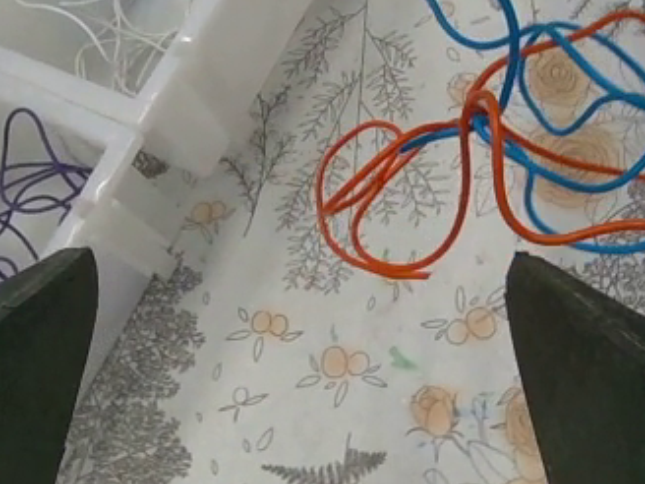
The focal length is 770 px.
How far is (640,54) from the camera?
33.1 centimetres

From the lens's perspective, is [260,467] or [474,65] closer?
[260,467]

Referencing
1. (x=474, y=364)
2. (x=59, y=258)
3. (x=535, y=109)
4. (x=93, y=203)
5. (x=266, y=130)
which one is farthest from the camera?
(x=266, y=130)

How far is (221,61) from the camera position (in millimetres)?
319

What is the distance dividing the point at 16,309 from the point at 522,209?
0.25 meters

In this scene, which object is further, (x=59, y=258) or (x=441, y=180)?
(x=441, y=180)

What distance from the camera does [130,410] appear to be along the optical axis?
0.34 metres

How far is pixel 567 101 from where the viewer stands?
33.2 centimetres

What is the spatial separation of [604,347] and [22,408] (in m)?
0.08

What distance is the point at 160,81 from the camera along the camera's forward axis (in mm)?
290

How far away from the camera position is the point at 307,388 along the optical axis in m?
0.32

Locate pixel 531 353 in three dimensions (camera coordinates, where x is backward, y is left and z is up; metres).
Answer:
(-0.138, -0.037, -0.019)

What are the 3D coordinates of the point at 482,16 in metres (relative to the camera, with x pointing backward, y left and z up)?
(-0.356, -0.075, 0.106)

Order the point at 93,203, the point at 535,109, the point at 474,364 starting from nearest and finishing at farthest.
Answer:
the point at 93,203 < the point at 474,364 < the point at 535,109

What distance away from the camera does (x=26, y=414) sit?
0.380 feet

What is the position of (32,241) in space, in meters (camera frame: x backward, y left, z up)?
(-0.365, 0.138, 0.001)

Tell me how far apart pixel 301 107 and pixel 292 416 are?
5.57 inches

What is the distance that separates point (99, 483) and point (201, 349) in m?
0.07

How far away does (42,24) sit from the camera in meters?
0.36

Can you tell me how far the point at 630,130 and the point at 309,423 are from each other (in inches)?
7.05

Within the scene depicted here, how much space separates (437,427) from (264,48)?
0.597 feet

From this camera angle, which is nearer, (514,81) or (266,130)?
(514,81)

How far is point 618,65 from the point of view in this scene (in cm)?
33.2
